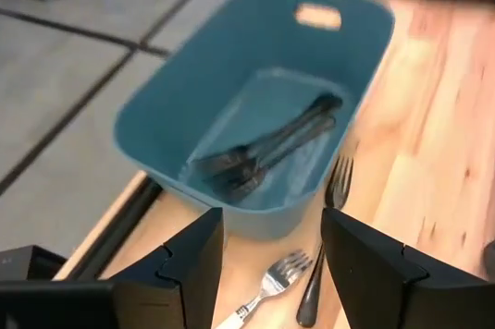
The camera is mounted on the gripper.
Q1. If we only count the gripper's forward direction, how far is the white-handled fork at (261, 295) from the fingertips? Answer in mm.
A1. 123

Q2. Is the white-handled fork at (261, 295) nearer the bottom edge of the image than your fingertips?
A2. yes

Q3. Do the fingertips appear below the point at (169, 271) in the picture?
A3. no

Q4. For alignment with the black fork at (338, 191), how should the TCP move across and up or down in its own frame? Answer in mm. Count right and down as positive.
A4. (88, 76)

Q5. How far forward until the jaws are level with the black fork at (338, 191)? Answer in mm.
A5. 196

